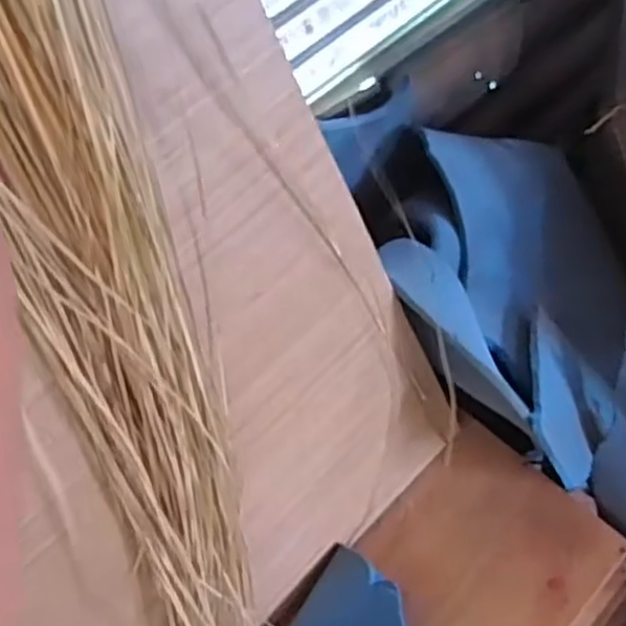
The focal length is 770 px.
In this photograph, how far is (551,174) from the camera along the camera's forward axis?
1.250 m

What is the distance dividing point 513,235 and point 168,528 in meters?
0.644

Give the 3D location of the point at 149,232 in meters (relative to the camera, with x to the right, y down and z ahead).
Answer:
(-0.124, -0.060, 0.615)

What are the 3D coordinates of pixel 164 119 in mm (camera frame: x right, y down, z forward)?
(-117, -154, 648)

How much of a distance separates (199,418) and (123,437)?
0.240 feet

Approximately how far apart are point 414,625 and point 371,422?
315 millimetres

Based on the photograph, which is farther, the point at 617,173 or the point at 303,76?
the point at 617,173

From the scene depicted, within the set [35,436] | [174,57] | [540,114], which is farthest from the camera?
[540,114]

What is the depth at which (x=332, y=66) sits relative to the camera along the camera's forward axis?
0.975 m

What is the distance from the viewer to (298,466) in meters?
0.987

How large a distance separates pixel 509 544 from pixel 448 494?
11.2 centimetres

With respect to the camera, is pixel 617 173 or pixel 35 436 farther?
pixel 617 173

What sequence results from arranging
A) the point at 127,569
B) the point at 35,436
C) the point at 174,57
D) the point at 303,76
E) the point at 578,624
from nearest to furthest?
the point at 174,57
the point at 35,436
the point at 127,569
the point at 303,76
the point at 578,624

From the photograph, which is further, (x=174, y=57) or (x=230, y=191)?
(x=230, y=191)

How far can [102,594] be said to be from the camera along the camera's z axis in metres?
0.836

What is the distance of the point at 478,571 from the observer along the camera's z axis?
3.528ft

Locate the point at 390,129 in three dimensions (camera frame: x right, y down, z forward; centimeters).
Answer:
(11.2, -25.6, 109.7)

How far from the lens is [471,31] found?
44.07 inches

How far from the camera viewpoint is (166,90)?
25.04 inches

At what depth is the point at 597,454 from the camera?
1083 millimetres

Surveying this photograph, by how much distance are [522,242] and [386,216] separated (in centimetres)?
21.0

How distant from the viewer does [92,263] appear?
2.031 feet

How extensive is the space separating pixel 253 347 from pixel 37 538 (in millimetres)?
278
